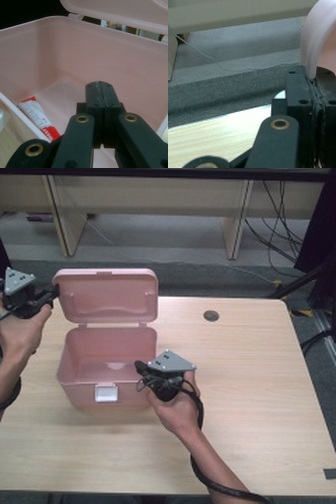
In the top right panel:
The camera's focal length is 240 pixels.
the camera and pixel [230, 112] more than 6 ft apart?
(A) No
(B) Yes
A
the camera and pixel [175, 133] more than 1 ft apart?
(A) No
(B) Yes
B
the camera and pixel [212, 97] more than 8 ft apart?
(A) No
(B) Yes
A
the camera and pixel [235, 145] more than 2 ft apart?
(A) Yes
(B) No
B
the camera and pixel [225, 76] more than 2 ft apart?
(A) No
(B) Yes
B
